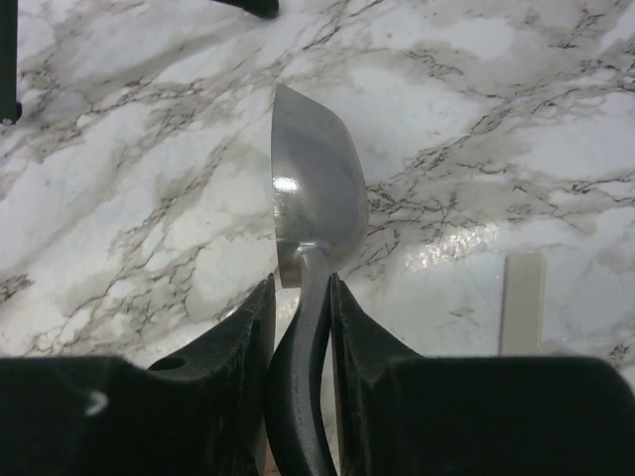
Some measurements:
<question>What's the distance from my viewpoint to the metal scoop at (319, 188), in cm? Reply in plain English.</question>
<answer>15.4 cm or so.</answer>
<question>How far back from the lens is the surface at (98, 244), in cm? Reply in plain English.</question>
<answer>Approximately 30.1 cm.</answer>
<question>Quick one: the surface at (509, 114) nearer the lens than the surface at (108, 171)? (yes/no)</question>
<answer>yes</answer>
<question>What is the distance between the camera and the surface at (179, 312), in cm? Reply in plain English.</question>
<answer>It's about 27.9 cm away.</answer>
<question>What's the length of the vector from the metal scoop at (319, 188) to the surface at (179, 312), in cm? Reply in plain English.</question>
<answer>I'd say 17.6 cm.</answer>
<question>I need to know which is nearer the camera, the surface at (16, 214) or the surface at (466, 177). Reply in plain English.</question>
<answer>That's the surface at (466, 177).</answer>
